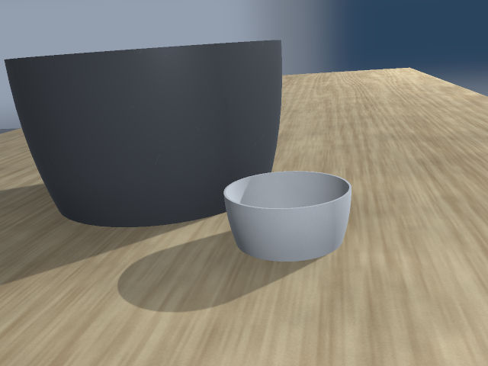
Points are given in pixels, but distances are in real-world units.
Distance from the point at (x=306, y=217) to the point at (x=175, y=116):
109 millimetres
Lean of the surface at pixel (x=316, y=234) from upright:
9°
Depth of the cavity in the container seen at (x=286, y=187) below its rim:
28 millimetres
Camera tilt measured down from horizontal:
16°
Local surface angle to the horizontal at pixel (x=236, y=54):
89°
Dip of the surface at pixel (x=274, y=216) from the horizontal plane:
87°
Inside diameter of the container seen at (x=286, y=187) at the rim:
74 millimetres
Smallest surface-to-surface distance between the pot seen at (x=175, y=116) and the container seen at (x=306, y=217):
22 millimetres
